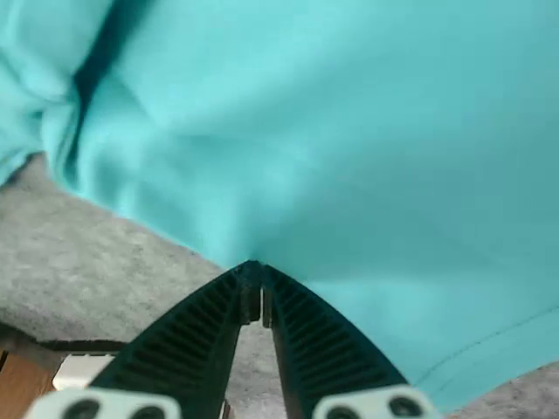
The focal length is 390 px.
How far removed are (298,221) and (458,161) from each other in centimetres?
5.0

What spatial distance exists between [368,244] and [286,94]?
57 millimetres

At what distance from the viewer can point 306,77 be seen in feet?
0.306

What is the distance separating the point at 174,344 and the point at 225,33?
0.240 feet

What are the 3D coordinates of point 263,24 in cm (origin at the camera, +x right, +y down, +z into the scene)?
(-0.5, -4.2, 8.8)

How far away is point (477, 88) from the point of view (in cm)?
8.8

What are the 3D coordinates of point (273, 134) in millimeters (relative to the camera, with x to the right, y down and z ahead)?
(-4, -21, 107)

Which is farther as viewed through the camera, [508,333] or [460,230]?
[508,333]

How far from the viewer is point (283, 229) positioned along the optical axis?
13.0 cm

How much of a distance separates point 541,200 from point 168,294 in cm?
14.1

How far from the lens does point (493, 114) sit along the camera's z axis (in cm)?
9.1

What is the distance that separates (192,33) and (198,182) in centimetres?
4.5

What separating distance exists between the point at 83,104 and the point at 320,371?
0.317ft

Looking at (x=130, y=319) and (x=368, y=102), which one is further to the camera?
(x=130, y=319)

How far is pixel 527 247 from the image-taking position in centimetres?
11.6

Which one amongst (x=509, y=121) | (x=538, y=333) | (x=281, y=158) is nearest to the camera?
(x=509, y=121)

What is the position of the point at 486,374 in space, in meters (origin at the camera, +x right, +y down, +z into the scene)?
(0.083, 0.069, 0.164)

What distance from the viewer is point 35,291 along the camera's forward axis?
0.191 meters

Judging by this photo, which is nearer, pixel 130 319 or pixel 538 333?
pixel 538 333

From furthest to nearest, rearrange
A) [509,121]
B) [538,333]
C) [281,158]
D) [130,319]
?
[130,319] > [538,333] > [281,158] > [509,121]

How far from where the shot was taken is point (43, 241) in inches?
6.31

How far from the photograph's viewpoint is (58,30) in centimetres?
9.4

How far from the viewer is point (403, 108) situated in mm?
95
